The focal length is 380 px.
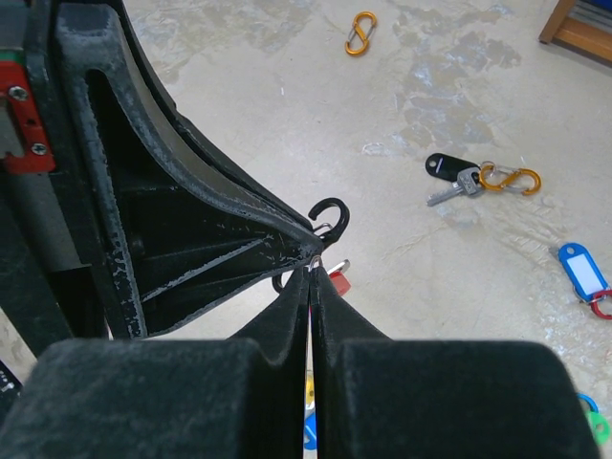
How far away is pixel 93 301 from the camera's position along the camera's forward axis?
11.1 centimetres

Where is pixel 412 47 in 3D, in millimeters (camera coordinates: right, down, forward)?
(99, -185, 369)

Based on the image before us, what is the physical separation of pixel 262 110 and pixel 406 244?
0.196 metres

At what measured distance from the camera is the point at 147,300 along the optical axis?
122mm

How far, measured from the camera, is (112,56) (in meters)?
0.066

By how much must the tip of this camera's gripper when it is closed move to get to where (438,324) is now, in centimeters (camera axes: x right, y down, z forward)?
(10.3, 5.7, 15.4)

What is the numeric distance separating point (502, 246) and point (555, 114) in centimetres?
13.1

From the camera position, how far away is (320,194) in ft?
1.139

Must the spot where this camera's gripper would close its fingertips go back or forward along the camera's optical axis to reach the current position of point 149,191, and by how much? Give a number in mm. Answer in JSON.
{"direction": "back", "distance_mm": 55}

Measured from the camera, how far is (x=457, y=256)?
0.314 metres

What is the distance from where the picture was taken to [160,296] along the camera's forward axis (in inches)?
5.11

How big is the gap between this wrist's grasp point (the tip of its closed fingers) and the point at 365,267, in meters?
0.182

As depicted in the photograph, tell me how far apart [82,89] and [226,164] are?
6.3 centimetres

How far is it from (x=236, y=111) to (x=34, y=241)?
0.332m

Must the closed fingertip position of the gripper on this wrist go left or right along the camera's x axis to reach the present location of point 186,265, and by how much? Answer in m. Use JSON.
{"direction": "left", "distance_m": 0.040}

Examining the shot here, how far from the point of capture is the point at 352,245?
33.1 cm

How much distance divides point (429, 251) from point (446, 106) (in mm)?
139

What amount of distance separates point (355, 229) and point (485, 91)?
17.7 cm

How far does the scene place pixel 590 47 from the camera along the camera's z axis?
32.0cm

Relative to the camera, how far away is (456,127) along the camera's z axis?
34.2 cm

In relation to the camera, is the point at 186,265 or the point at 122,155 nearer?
the point at 122,155

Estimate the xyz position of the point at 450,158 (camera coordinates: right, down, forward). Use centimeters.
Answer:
(12.3, -6.8, 33.1)

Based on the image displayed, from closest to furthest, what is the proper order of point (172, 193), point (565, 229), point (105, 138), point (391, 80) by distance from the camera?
point (105, 138), point (172, 193), point (565, 229), point (391, 80)

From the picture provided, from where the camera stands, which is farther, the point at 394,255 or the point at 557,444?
the point at 394,255

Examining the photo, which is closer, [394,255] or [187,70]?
[394,255]

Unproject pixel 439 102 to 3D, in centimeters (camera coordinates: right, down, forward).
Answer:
(11.9, -12.3, 35.0)

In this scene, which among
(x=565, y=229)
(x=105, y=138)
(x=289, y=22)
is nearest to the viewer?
(x=105, y=138)
